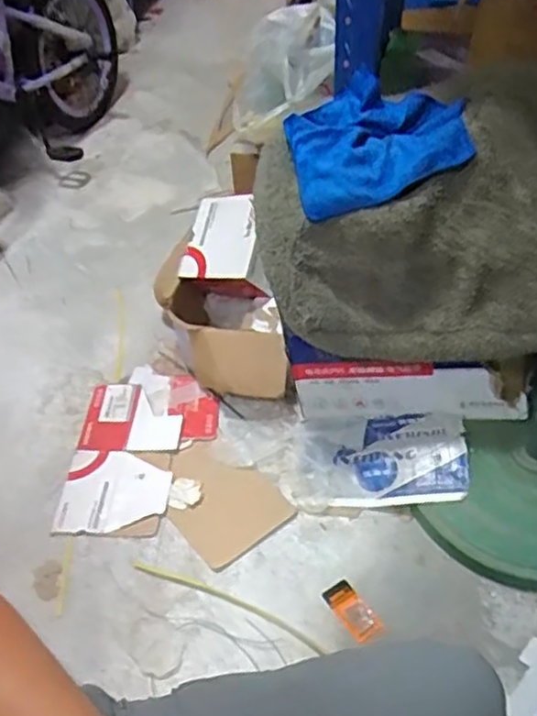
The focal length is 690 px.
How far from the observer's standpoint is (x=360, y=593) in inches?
45.01

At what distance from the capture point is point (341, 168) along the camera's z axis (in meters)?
1.049

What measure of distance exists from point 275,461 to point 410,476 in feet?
0.810

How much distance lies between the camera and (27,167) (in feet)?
6.046

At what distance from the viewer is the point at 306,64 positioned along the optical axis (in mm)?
1307

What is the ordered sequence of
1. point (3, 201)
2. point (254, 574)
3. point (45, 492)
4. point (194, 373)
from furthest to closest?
1. point (3, 201)
2. point (194, 373)
3. point (45, 492)
4. point (254, 574)

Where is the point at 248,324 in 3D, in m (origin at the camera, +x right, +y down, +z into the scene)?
(-0.040, -0.065, 1.394)

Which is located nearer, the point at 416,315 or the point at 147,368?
the point at 416,315

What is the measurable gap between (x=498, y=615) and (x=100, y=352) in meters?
0.943

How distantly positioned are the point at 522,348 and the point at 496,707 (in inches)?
26.63

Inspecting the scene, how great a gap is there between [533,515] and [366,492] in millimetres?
280

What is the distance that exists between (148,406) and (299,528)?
0.389 metres

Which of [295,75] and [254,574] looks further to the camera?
[295,75]

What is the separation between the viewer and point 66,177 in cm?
186.9

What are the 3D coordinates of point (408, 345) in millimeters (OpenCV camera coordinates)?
(224, -20, 1112)

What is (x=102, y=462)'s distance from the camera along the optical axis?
1294 mm

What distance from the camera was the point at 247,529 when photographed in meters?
1.192

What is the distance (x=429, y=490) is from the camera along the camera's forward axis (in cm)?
119.2

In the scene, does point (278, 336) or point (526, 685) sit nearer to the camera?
point (526, 685)

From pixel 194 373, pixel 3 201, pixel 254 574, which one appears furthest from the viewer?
pixel 3 201

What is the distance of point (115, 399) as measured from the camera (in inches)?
54.76

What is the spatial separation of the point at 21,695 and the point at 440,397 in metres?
1.031

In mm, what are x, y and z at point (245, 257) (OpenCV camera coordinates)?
(-46, -196, 1362)
